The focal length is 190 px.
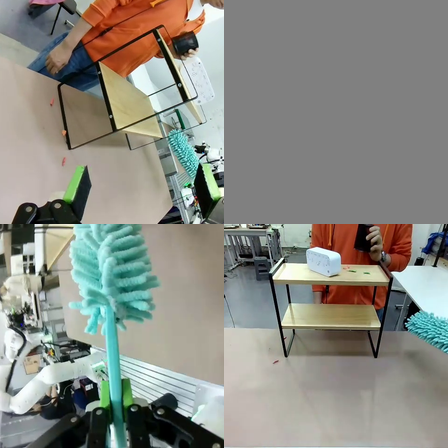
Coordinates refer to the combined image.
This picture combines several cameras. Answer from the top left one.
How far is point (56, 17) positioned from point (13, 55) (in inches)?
45.34

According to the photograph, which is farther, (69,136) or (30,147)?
(69,136)

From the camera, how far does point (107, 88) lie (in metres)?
0.49

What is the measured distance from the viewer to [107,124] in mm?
768

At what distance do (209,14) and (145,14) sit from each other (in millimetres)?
1925

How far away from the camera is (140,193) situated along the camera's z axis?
2.531ft

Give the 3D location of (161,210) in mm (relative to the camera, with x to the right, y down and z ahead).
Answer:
(252, 508, 879)

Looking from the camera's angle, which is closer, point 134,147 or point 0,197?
point 0,197

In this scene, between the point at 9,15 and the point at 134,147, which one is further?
the point at 9,15

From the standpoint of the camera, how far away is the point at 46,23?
2.27 m

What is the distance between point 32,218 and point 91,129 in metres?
0.57

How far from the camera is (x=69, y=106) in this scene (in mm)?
601

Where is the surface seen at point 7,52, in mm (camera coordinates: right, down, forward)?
(-970, -553, 1545)

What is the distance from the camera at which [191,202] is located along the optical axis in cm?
187.4

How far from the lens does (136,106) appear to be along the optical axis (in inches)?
24.85

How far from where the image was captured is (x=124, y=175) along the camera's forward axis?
0.71m

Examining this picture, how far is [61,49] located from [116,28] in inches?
8.48
